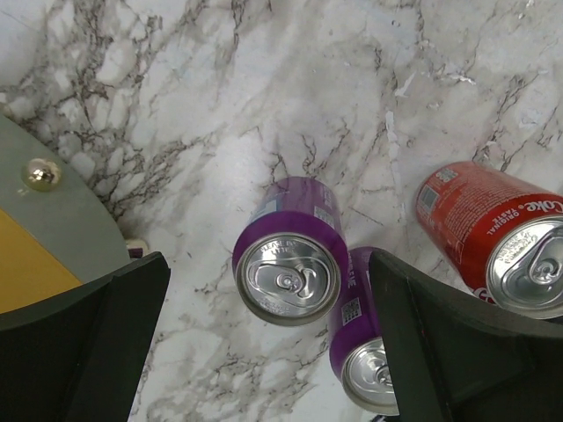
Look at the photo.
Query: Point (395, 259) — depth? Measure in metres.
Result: roughly 0.126 m
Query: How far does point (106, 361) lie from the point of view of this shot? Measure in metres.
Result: roughly 0.100 m
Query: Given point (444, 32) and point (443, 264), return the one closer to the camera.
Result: point (444, 32)
